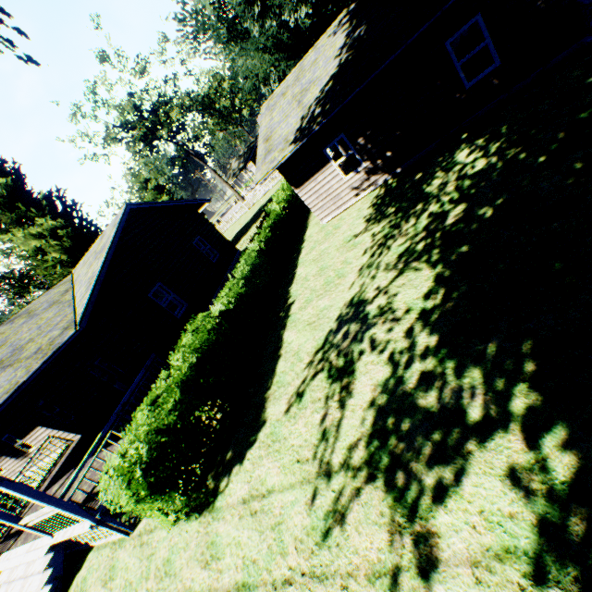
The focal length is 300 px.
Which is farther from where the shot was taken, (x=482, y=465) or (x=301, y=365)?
(x=301, y=365)

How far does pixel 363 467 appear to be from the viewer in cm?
468

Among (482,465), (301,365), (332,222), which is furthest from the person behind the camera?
(332,222)

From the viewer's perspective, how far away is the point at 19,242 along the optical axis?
21.9 m

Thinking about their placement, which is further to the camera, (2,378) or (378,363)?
(2,378)

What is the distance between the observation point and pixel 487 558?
3.08 metres

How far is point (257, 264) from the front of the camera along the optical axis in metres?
12.4

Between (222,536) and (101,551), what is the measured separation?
5501mm

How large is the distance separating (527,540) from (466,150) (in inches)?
397

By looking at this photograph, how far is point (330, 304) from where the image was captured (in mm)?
8797

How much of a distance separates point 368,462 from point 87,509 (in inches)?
294

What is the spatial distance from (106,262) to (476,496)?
12290mm

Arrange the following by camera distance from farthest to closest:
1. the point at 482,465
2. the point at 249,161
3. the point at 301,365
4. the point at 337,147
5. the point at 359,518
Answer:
the point at 249,161, the point at 337,147, the point at 301,365, the point at 359,518, the point at 482,465

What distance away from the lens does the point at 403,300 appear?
21.9 ft

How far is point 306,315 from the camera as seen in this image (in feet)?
30.7

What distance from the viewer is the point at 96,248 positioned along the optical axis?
13414 millimetres

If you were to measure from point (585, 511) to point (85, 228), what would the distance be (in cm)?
3036

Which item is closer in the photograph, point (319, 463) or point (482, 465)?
point (482, 465)

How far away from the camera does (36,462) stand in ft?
57.6

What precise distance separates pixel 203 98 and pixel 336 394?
41.7 metres

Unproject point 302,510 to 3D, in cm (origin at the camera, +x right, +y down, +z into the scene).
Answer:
(10, 356, 491)

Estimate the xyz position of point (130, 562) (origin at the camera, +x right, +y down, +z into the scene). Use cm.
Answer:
(-396, 640, 710)

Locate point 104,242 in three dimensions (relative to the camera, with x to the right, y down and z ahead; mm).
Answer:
(-8181, -2267, 12617)
